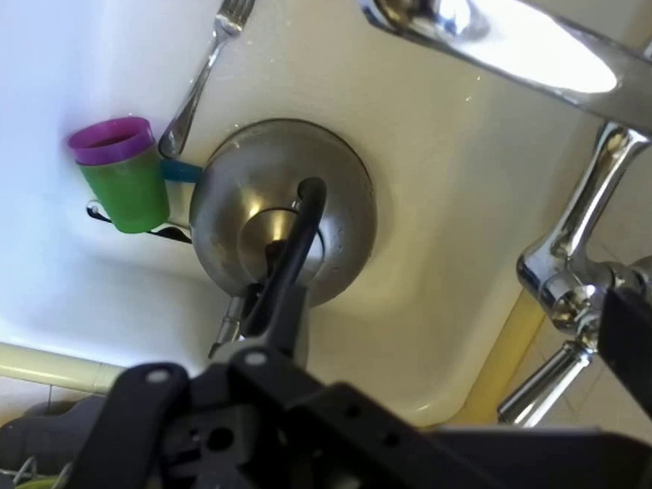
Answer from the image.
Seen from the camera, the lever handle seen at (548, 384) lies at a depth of 10.1 inches.
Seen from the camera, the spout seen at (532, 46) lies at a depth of 7.5 inches.
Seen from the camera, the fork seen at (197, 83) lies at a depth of 21.6 inches.
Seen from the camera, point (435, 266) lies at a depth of 23.8 inches.
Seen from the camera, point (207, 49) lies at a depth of 21.1 inches.
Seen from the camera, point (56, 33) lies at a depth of 19.6 inches.
